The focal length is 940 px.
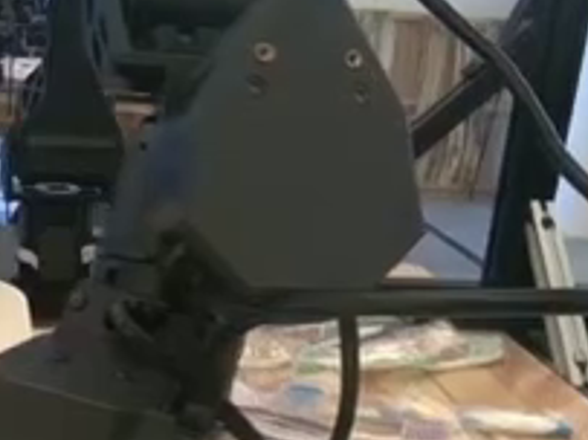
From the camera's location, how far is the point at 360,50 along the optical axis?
0.808 feet

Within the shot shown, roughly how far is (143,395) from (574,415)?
0.447 m

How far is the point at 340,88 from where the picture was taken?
9.53 inches

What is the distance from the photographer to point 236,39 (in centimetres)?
23.4

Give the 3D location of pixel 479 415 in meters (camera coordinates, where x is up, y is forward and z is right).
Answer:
(-0.123, 0.594, 0.113)

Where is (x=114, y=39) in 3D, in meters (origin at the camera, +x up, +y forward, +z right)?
(0.056, 0.294, -0.057)

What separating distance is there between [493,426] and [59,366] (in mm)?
389

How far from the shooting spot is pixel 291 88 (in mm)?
237

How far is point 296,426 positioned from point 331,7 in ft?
1.076

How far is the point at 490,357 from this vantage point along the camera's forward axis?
70.3 centimetres

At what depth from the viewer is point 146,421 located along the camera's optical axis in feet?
0.770

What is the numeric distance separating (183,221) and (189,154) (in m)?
0.016

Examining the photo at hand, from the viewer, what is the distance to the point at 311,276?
23.0cm

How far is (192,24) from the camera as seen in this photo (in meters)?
0.305

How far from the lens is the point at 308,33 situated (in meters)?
0.241

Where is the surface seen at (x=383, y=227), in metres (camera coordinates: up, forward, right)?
(-0.002, 0.239, 0.021)

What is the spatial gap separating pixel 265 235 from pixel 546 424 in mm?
416

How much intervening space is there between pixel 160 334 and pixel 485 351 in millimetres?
479
